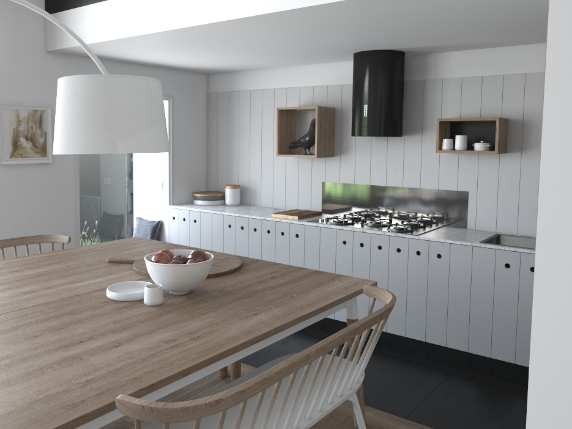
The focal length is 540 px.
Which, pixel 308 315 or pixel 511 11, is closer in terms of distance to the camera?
pixel 308 315

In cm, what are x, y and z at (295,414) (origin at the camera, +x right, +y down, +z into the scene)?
(4, 72, 202)

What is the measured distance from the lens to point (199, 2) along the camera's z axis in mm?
3239

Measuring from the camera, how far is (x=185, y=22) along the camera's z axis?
333 centimetres

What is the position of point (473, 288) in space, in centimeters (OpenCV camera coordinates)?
(129, 50, 382)

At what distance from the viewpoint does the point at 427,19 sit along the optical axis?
3.11 metres

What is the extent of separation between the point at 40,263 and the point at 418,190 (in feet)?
9.76

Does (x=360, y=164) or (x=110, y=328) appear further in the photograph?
(x=360, y=164)

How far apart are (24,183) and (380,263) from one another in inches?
114

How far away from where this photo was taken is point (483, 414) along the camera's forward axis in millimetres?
3279

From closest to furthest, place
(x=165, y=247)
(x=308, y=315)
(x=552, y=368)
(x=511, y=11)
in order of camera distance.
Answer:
(x=552, y=368) < (x=308, y=315) < (x=511, y=11) < (x=165, y=247)

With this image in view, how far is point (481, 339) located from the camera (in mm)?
3825

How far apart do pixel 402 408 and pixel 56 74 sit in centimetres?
364

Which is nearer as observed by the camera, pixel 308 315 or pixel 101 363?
pixel 101 363

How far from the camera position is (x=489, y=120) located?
12.9 ft

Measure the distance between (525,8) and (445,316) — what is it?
6.98 ft

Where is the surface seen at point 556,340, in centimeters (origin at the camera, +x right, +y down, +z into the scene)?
(31, 14, 64)

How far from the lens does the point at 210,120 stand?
5.84 m

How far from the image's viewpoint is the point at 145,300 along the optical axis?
227 centimetres

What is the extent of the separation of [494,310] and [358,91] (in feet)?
6.29

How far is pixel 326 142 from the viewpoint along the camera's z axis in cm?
486

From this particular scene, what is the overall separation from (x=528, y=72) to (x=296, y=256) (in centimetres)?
229

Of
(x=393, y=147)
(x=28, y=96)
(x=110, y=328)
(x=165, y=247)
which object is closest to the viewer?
(x=110, y=328)
